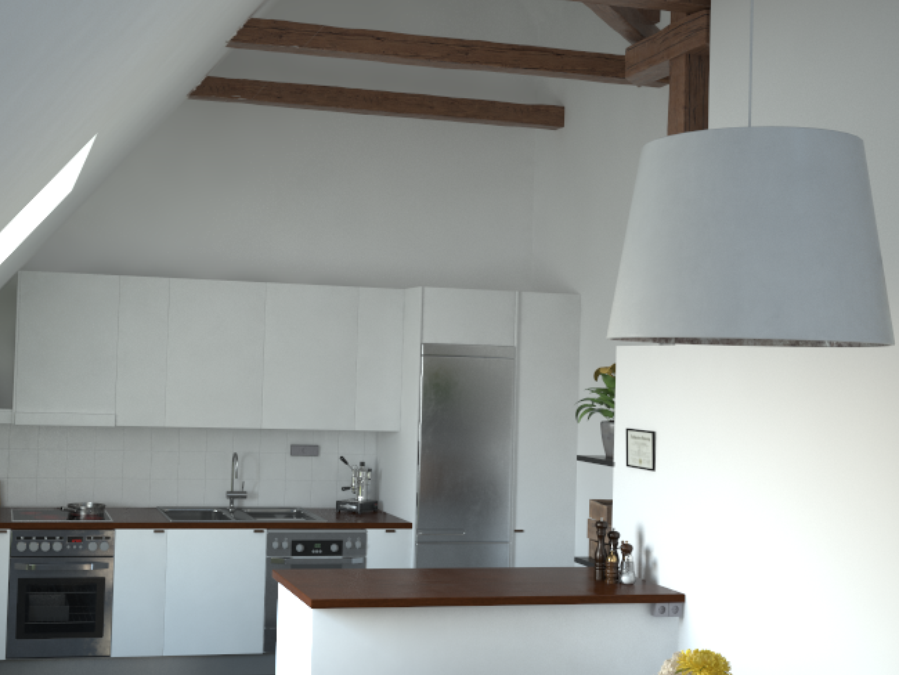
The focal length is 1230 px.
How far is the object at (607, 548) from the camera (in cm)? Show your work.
Opposite edges: (607, 522), (607, 582)
Real span ≈ 27.7 cm
Span in pixels = 582 − 522 = 60 px
Depth = focal length × real span / span in pixels = 1230 × 27.7 / 60 = 567.9 cm
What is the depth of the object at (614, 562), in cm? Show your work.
Opposite edges: (615, 535), (613, 583)
Real span ≈ 21.9 cm
Span in pixels = √((615 − 613)² + (583 − 535)²) = 48 px
Depth = focal length × real span / span in pixels = 1230 × 21.9 / 48 = 561.2 cm
